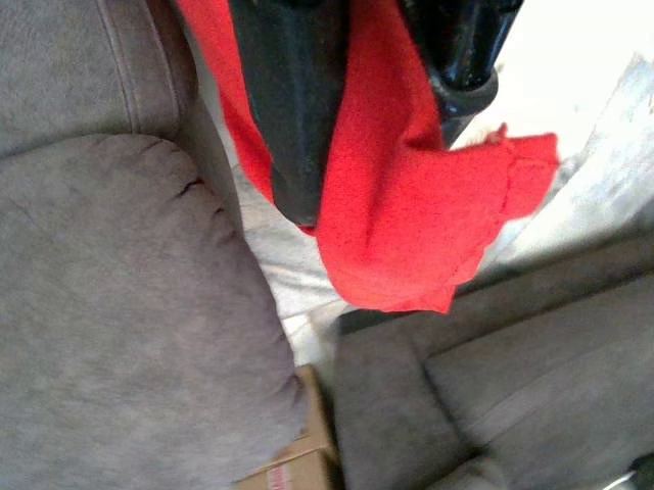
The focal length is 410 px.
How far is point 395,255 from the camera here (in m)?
0.06

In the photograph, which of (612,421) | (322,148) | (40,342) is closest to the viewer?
(322,148)

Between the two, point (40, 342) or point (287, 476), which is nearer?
point (40, 342)

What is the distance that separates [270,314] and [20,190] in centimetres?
16.2

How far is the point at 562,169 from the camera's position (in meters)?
0.95

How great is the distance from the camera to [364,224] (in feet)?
0.21

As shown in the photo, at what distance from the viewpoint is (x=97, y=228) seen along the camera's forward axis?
21.5cm

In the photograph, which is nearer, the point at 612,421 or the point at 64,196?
the point at 64,196

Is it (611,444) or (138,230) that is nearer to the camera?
(138,230)

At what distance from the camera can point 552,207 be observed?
3.331ft

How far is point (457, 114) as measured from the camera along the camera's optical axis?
65mm

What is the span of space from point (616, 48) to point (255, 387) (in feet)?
3.13

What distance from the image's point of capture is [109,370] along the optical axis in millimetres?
218

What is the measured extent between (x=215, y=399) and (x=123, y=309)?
78 mm

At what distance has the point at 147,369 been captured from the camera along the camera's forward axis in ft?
0.73

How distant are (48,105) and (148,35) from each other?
0.08 m

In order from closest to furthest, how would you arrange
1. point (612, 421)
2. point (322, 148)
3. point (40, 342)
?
point (322, 148) → point (40, 342) → point (612, 421)

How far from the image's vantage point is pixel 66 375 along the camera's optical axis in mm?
214

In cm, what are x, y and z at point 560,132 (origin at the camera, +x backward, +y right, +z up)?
(-88.3, 51.2, 24.9)

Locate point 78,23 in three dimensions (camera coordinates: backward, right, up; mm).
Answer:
(-240, -151, 133)

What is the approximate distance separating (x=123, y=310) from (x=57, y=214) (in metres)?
0.06

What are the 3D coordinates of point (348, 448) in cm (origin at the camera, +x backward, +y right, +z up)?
(-81.3, 4.1, -41.4)
